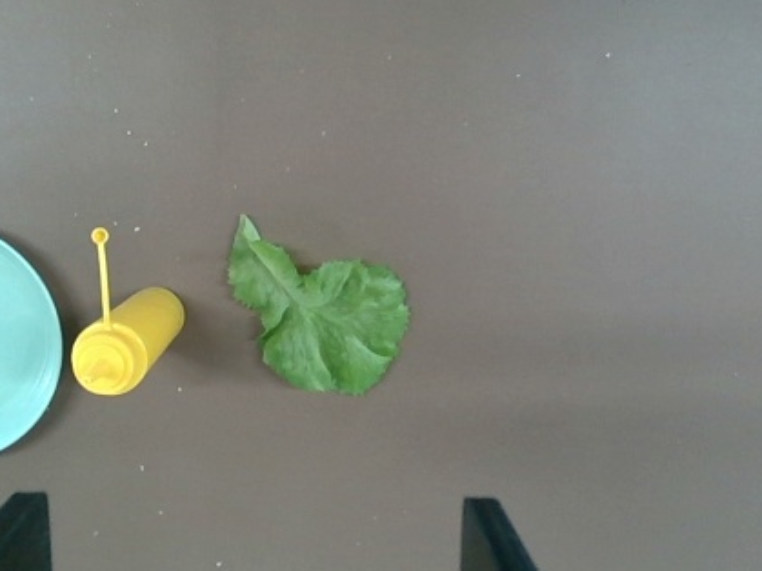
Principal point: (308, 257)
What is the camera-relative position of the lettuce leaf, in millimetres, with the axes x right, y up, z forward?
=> (20, -49, 568)
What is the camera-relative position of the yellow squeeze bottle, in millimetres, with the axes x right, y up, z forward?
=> (-115, -54, 428)
